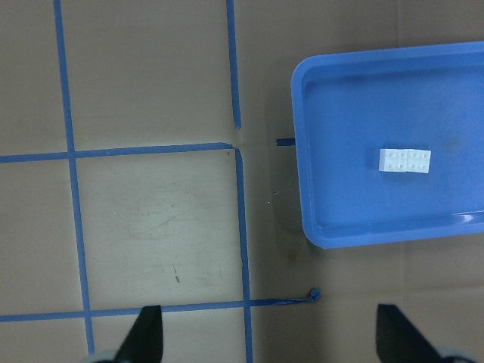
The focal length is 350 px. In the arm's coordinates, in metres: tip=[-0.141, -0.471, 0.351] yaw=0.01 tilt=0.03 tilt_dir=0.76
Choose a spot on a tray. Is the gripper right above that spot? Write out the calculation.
Tray: pixel (361, 102)
Spot straight below the gripper: (248, 200)
Gap right in the image ~ 0.166 m
Gap up in the image ~ 0.141 m
Image right, in the arm's axes = (cos(yaw), sin(yaw)) = (cos(0.01), sin(0.01)) = (1.000, 0.010)
Image up, in the arm's axes = (-sin(yaw), cos(yaw)) = (-0.010, 1.000)
Move = gap right * image right + gap up * image up = 0.166 * (1.000, 0.010) + 0.141 * (-0.010, 1.000) = (0.165, 0.143) m
New position = tip + move = (-0.141, -0.471) + (0.165, 0.143) = (0.024, -0.328) m
Length of the move = sqrt(0.165**2 + 0.143**2) = 0.218 m
Lined up (within 0.02 m)? 0.218 >= 0.02, so no
